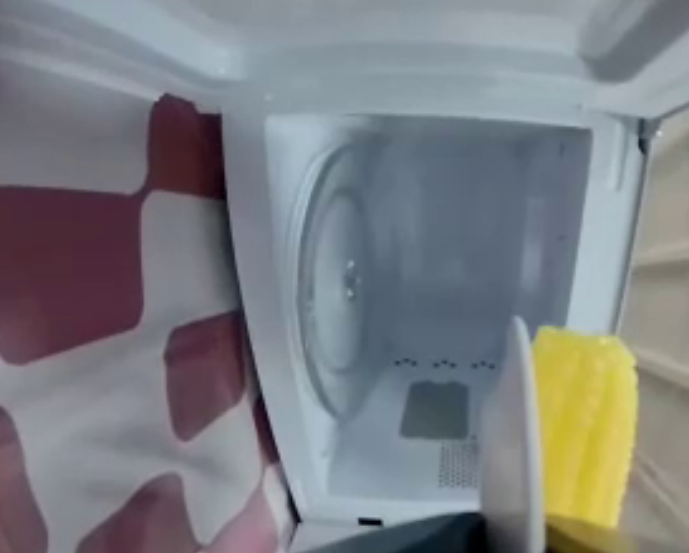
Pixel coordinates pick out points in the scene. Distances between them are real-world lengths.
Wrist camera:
How far from pixel [314, 304] is pixel [263, 263]? Tell me briefly.
Answer: I'd say 5.6 cm.
Find the distance between pixel [263, 263] and the camera. Tell me briefly.
Answer: 25.0 cm or so.
How far off is pixel [228, 198] from pixel [384, 246]? Tell me briefly.
Answer: Somewhere around 26.7 cm.
Check whether the distance from the camera to pixel [329, 198] is below 39 cm. (Y/N)
Answer: Y
depth from camera for pixel [402, 304]
Tell me briefly.
Answer: Approximately 50.2 cm.
In this picture, how far from the camera is pixel [228, 198]? Tell me briefly.
Answer: Somewhere near 24.0 cm.
In terms of distance to the camera, which is greater: pixel [314, 304] or pixel [468, 256]? Tell me briefly.
Answer: Pixel [468, 256] lies farther out.
